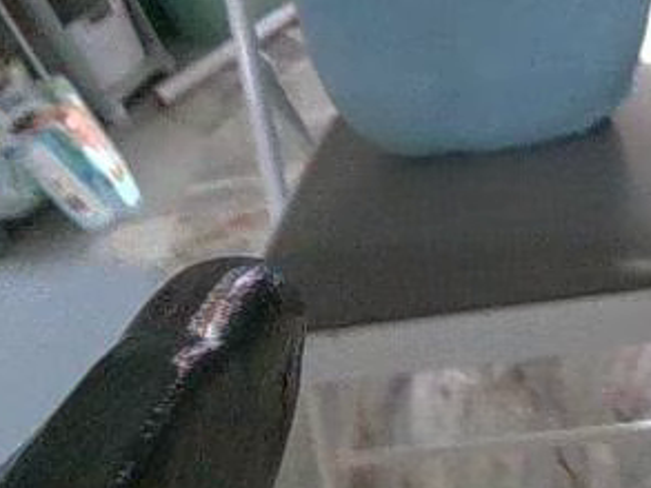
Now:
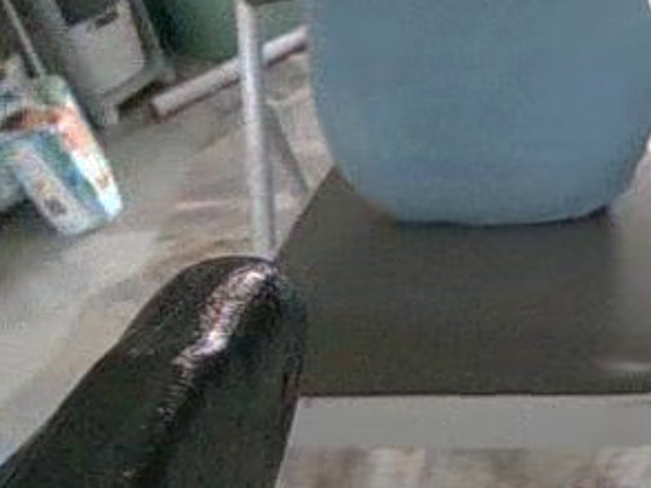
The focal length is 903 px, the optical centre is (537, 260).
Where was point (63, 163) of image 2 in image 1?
[77, 159]
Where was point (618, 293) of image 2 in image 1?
[629, 198]
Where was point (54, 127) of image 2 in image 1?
[64, 125]
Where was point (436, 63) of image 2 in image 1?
out of view
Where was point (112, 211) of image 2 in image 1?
[130, 201]
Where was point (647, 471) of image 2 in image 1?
out of view
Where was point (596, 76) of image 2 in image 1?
out of view
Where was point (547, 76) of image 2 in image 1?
out of view
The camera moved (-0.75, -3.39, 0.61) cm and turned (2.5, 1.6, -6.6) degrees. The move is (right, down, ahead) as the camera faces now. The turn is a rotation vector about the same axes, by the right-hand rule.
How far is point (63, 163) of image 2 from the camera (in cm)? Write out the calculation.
Match in image 1: (77, 159)
Lens distortion: small
Without the rotation = (77, 159) rotated by (-2.5, -1.6, 6.6) degrees = (60, 143)
Shift in y = 143 - 163 = -20 px
Pixels from centre = 143 - 260 = -117 px
Depth = (focal length · move down - pixels from centre · move ahead) / shift = (903 · (-3.39) - (-117) · 0.61) / (-20) = (-3061.17 - (-71.37)) / (-20) = -2989.8 / (-20) = 149.5 cm
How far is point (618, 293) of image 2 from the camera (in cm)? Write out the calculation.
Match in image 1: (629, 198)
Lens distortion: small
Without the rotation = (629, 198) rotated by (-2.5, -1.6, 6.6) degrees = (608, 247)
Shift in y = 247 - 293 = -46 px
Pixels from centre = 247 - 260 = -13 px
Depth = (focal length · move down - pixels from centre · move ahead) / shift = (903 · (-3.39) - (-13) · 0.61) / (-46) = (-3061.17 - (-7.93)) / (-46) = -3053.24 / (-46) = 66.4 cm
